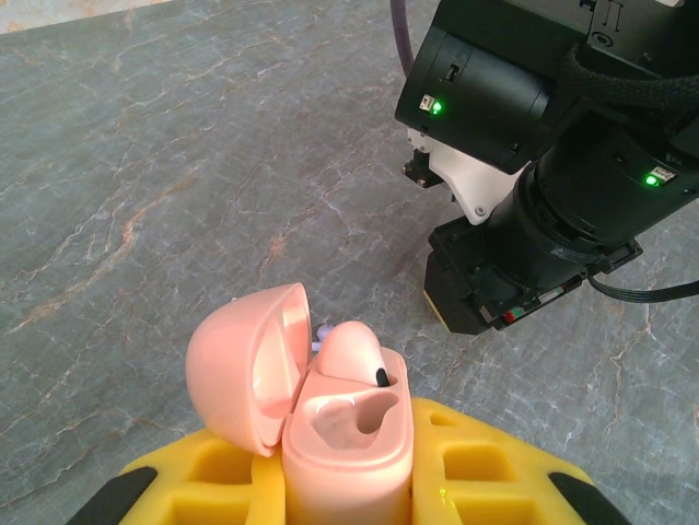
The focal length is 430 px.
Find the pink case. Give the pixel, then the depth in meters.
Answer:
[348,439], 0.069 meters

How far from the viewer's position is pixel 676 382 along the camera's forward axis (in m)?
0.332

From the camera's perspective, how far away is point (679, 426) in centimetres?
31.5

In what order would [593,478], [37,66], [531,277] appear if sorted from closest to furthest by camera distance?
[531,277] → [593,478] → [37,66]

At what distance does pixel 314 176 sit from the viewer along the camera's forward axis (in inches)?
15.04

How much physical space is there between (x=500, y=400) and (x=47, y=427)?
11.55 inches

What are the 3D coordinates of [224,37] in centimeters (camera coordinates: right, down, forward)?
(-13.5, -24.3, 46.1)

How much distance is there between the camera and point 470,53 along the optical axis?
0.158 m

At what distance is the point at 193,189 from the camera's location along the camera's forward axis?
35.6cm

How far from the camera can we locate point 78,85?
396mm

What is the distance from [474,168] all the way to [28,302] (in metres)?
0.308

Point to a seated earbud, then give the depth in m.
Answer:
(350,348), 0.081 m

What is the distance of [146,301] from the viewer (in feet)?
0.994

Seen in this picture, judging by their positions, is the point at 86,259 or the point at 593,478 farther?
the point at 86,259

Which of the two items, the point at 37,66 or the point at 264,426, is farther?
the point at 37,66

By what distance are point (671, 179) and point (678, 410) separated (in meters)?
0.254

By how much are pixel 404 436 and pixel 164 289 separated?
284 millimetres

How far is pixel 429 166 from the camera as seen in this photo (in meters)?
0.269

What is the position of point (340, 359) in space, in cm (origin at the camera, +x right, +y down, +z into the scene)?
(-0.2, 1.8, 8.1)
